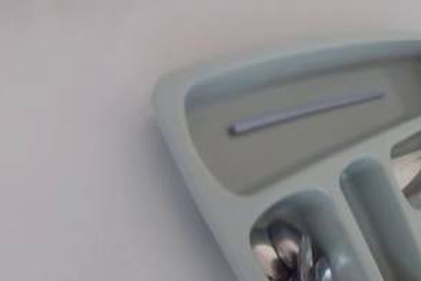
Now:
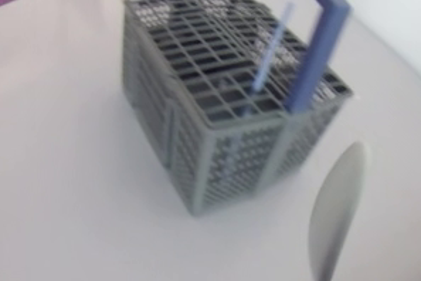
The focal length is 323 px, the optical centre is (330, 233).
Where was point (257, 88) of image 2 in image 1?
out of view
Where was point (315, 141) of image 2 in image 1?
out of view
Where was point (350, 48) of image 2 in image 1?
out of view
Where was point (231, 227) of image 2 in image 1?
out of view
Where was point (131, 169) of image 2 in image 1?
out of view
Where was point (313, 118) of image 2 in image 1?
out of view
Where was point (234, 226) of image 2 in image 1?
out of view
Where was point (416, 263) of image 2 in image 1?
[318, 27]
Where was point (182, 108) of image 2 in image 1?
out of view
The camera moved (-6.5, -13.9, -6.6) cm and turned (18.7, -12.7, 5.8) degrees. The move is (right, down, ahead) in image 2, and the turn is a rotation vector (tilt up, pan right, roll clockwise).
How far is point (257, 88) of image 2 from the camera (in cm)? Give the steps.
Match in image 1: out of view, so can't triangulate
Depth by eye ~ 21.8 cm
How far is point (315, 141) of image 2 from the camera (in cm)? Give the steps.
Match in image 1: out of view, so can't triangulate
Depth by eye ~ 31.1 cm
